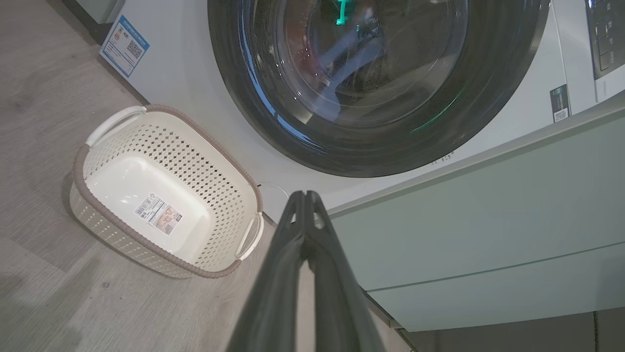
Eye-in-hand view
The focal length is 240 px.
The blue-edged label @ (127, 45) width?
around 0.076m
How far is the white washing machine @ (350, 92) from the blue-edged label @ (127, 45)?
around 0.456m
